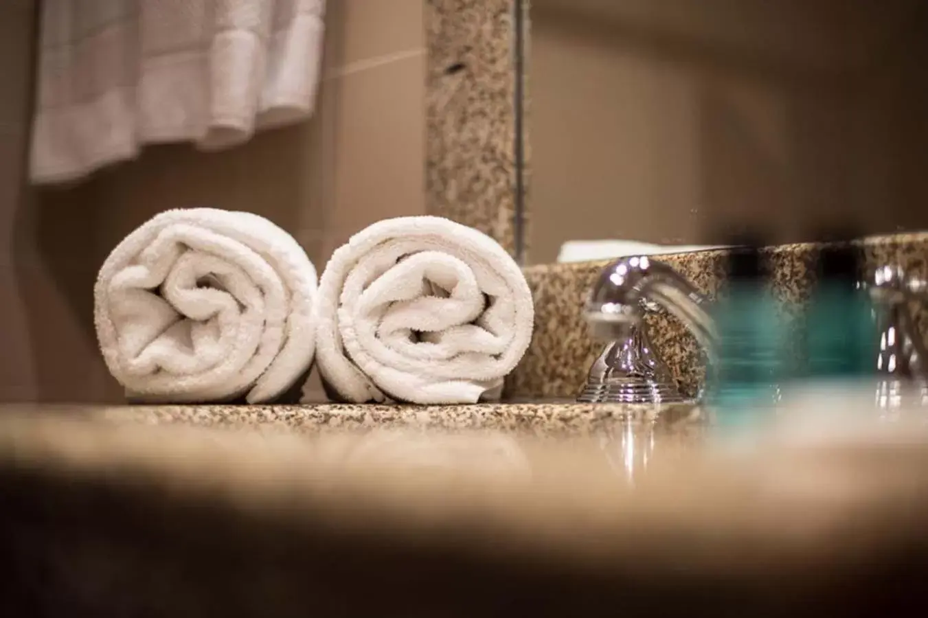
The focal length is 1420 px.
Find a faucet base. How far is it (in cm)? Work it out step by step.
Position in the image: (631, 393)
Edges: (581, 393), (687, 400)
Size in pixels = √((687 − 581)² + (400 − 393)²) = 106 px
True size ≈ 5.8 cm
Depth = focal length × true size ÷ size in pixels = 1420 × 5.8 ÷ 106 = 77.7 cm
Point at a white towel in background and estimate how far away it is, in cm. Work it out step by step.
Position in the image: (207, 308)
Edges: (94, 310), (311, 306)
Size in pixels = √((311 − 94)² + (310 − 306)²) = 217 px
True size ≈ 12.0 cm
Depth = focal length × true size ÷ size in pixels = 1420 × 12.0 ÷ 217 = 78.5 cm
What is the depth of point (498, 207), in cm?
91.4
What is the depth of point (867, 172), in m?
0.74
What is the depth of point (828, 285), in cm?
73.9
